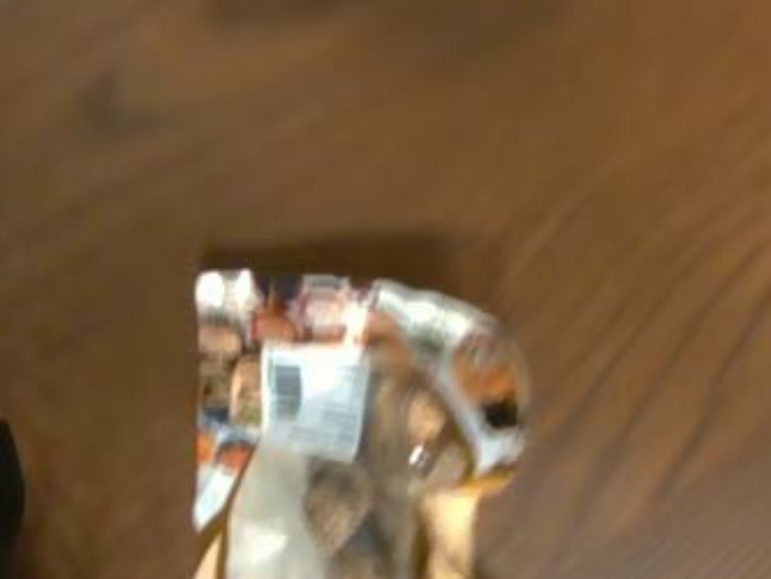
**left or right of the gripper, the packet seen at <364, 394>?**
left

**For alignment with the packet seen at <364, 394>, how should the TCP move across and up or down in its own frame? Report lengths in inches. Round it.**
1 inch left, 4 inches down

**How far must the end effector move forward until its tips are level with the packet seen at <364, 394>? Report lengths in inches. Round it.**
approx. 6 inches

